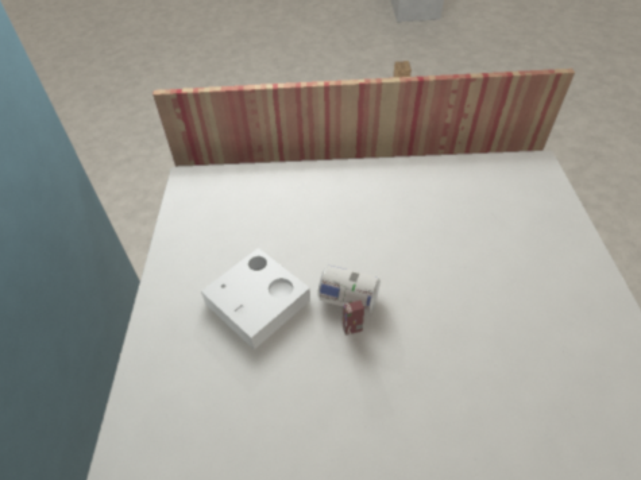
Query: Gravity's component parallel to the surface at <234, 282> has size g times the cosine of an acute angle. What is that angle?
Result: 90°.
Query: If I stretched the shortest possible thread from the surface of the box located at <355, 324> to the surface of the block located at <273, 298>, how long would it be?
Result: 89 mm.
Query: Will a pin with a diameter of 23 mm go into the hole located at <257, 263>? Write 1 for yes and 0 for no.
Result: 1
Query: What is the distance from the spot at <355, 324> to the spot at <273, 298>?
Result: 167 mm.
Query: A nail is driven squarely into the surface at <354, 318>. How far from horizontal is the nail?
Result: 1°.
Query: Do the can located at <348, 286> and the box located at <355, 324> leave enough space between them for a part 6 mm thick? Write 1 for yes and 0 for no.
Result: 1
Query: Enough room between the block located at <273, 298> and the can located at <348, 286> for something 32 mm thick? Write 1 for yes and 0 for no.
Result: 0
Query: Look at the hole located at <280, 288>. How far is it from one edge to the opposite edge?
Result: 51 mm.
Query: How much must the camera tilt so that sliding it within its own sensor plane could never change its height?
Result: 42°.
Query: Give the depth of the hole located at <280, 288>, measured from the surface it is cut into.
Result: 15 mm.
